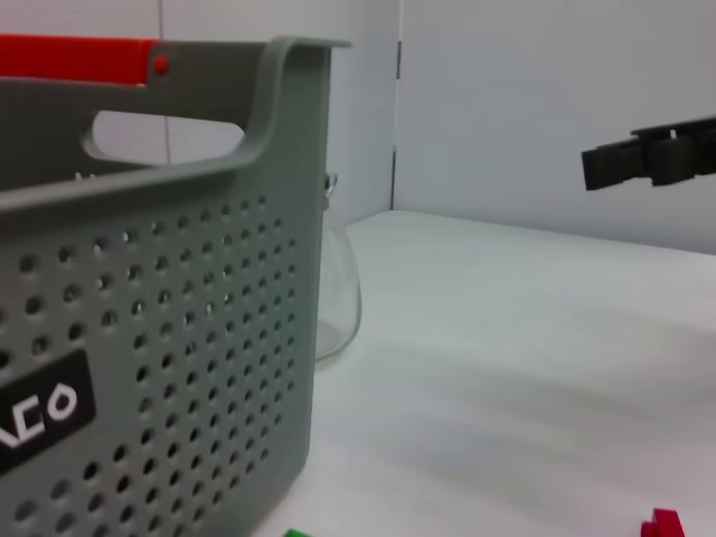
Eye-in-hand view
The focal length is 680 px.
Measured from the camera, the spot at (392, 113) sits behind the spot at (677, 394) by 43.1 centimetres.
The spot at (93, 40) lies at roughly 36.3 centimetres from the camera.
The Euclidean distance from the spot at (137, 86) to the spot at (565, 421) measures 29.3 centimetres.
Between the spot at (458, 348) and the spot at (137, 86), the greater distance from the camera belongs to the spot at (458, 348).
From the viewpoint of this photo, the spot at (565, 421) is 38.1 centimetres away.
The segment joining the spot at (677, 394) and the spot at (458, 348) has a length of 13.7 centimetres.
